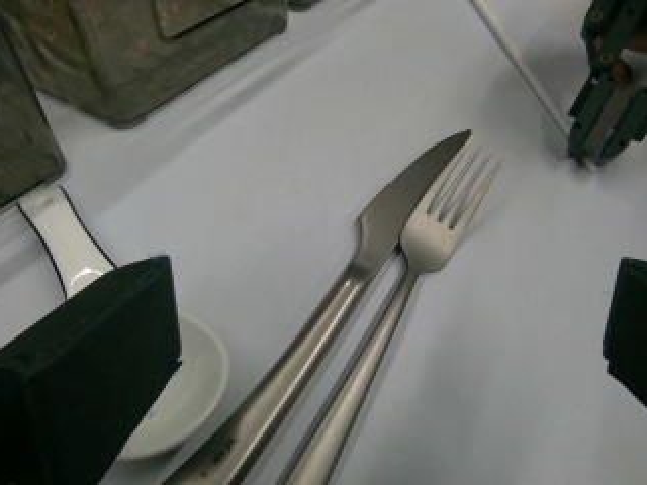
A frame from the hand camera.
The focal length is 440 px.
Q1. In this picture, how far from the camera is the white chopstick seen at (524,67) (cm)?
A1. 29.4 cm

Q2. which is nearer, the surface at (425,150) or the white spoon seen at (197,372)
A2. the white spoon seen at (197,372)

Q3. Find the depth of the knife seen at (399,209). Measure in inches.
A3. 7.6 in

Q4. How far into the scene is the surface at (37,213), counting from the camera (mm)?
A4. 173 mm

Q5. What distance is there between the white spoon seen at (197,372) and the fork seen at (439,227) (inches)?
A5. 4.5 in

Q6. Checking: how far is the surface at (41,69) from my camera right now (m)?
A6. 0.222 m

